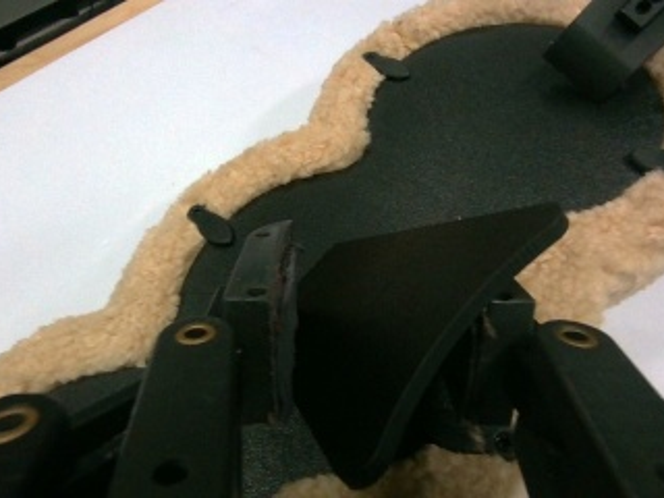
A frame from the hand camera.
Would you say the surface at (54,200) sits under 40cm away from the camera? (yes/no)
Yes
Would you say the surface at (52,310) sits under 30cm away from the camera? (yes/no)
Yes
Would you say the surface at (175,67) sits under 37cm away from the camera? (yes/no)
Yes
